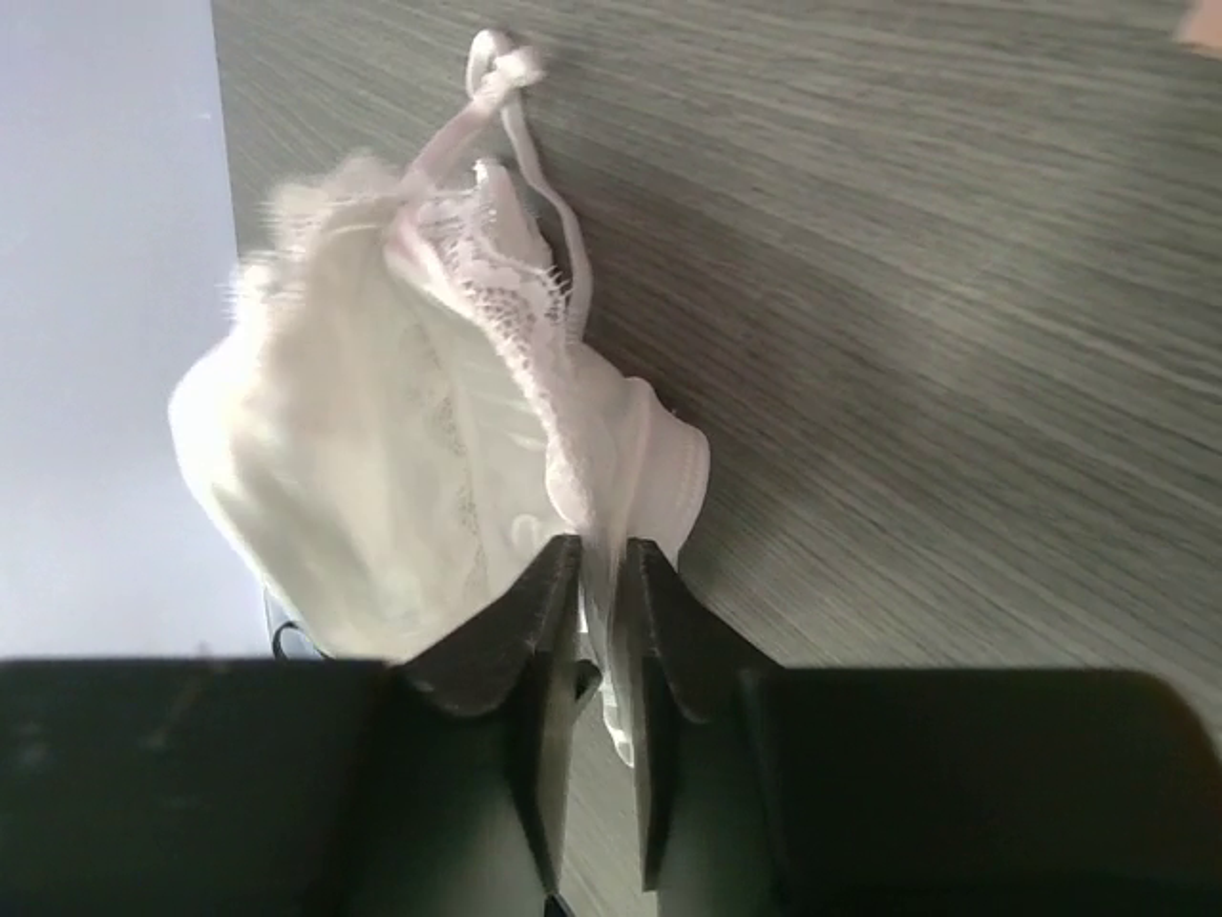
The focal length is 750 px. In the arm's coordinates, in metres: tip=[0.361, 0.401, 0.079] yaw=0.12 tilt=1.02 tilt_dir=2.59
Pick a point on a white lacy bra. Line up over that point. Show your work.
White lacy bra: at (421, 440)
Spot straight below the gripper: (791, 486)
Offset right in the picture ≈ -0.064 m
Offset up in the picture ≈ 0.008 m
Picture right, in the arm's axes = (cos(yaw), sin(yaw)) = (cos(0.12), sin(0.12)) = (0.993, 0.120)
Picture up, in the arm's axes = (-sin(yaw), cos(yaw)) = (-0.120, 0.993)
Move = offset right × picture right + offset up × picture up = -0.064 × (0.993, 0.120) + 0.008 × (-0.120, 0.993) = (-0.065, 0.000) m
Goal = tip + move = (0.361, 0.401) + (-0.065, 0.000) = (0.296, 0.401) m
Length of the move = √((-0.065)² + 0.000²) = 0.065 m
Lined up to begin with (within 0.02 m)? 0.065 ≥ 0.02, so no
